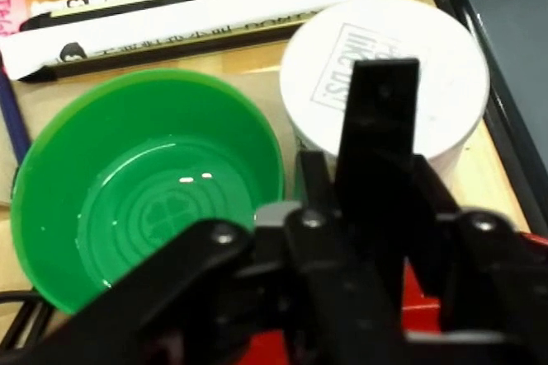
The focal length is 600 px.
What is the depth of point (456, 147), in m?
0.220
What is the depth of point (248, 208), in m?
0.297
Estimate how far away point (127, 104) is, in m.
0.295
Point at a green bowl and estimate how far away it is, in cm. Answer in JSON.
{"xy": [154, 157], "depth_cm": 31.2}
